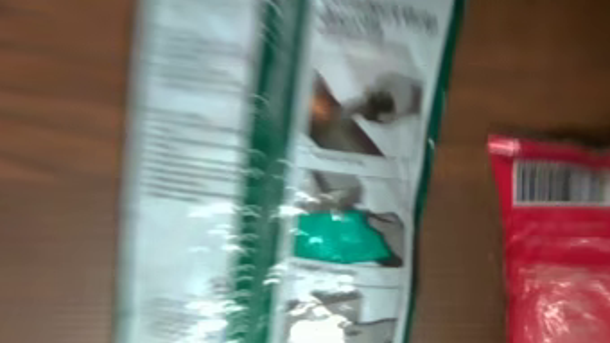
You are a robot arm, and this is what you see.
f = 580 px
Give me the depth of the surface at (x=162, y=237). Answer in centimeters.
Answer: 26.3 centimeters.
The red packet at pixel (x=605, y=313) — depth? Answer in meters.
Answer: 0.225 meters.
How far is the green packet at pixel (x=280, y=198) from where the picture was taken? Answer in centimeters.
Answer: 25.1 centimeters.
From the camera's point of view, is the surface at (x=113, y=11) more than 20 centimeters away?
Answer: Yes.
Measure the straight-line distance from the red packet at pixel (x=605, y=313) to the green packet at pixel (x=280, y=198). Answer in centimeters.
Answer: 14.5 centimeters.
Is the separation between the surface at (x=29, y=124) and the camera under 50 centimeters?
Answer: Yes.
